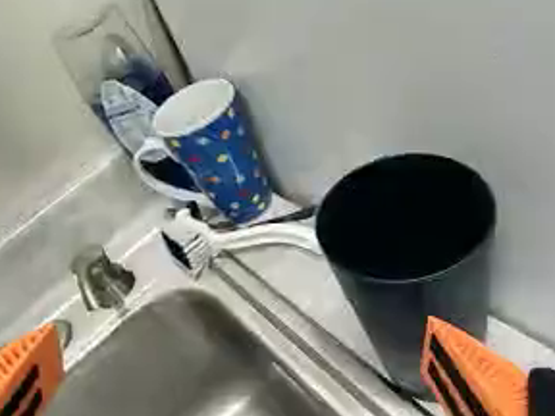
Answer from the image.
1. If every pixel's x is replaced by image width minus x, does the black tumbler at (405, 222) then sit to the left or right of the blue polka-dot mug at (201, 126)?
left
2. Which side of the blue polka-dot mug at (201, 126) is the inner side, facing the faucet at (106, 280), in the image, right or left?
left
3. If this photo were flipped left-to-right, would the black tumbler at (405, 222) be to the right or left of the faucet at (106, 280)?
left
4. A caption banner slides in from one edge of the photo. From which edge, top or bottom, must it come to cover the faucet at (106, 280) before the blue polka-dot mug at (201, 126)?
bottom
